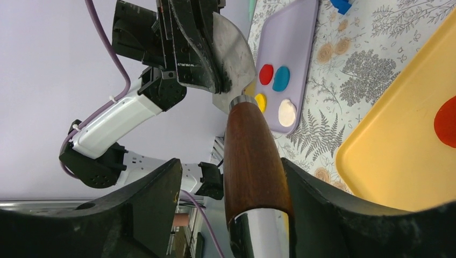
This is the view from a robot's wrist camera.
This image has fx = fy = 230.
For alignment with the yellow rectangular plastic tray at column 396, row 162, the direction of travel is right.
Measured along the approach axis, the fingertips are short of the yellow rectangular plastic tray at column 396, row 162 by 8.2 cm.
